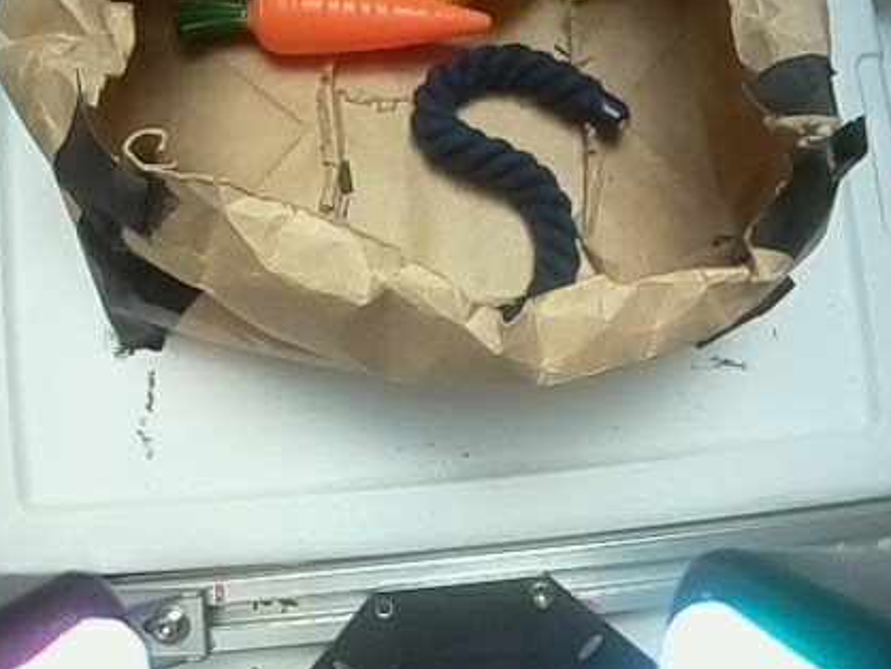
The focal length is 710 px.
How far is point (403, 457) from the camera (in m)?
0.304
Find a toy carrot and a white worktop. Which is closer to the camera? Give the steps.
Toy carrot: pixel (367, 20), depth: about 27.0 cm
White worktop: pixel (442, 457), depth: about 30.4 cm
Comparison: 27.0 < 30.4
Answer: toy carrot
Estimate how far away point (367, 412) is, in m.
0.305
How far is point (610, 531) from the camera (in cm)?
30.3
